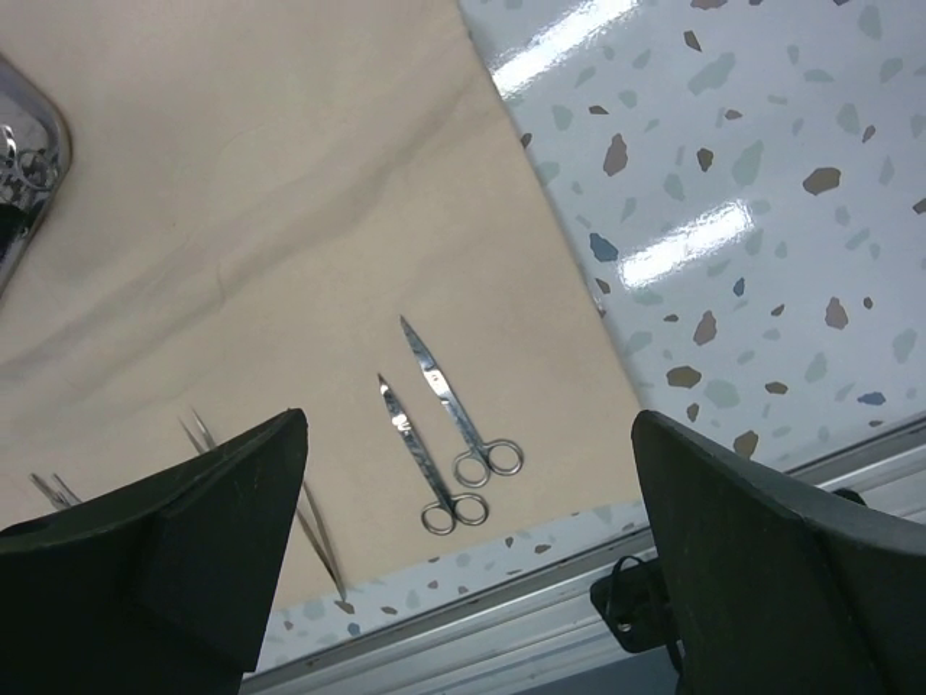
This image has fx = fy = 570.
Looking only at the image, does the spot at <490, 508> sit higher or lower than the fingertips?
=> Lower
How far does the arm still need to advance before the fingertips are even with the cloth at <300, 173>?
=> Approx. 22.8 cm
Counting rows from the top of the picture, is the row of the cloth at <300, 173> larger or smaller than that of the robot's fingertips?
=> Smaller
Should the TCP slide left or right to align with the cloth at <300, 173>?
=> Left
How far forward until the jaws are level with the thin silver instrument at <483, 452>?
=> Approx. 12.4 cm
